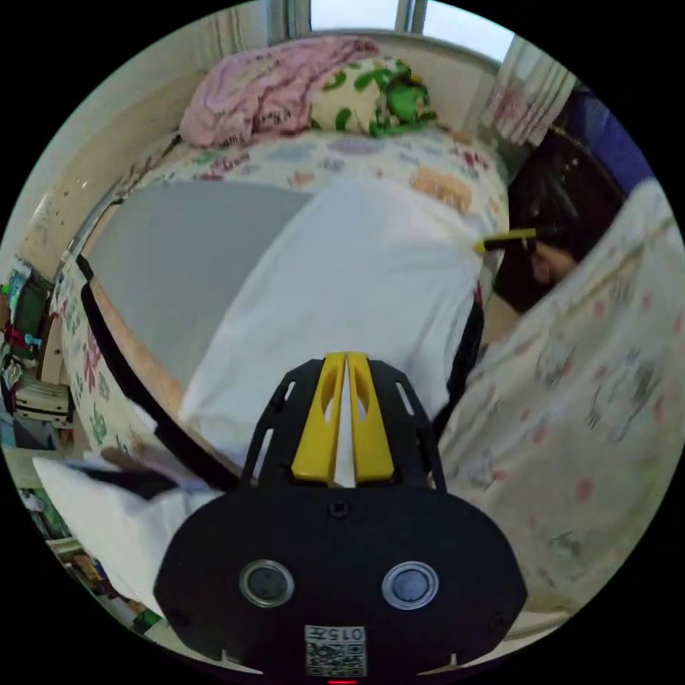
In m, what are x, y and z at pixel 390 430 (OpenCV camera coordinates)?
(0.019, 0.034, 0.073)

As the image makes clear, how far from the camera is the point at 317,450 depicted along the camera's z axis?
0.067m

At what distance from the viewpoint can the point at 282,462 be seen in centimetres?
6.1

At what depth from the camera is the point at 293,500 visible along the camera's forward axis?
0.147 ft

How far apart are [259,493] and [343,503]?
25 millimetres

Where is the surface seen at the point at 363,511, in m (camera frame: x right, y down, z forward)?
(0.006, 0.045, 0.043)

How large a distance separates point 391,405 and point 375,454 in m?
0.025

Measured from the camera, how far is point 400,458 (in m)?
0.062

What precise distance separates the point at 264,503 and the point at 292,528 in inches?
0.44

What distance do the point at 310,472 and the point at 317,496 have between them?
0.044 feet

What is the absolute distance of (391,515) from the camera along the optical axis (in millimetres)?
41

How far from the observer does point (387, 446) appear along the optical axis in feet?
0.219

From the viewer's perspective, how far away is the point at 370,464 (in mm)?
61

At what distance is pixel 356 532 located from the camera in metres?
0.037

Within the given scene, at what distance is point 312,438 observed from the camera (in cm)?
7.1

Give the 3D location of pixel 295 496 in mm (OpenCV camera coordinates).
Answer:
(-14, 43, 46)
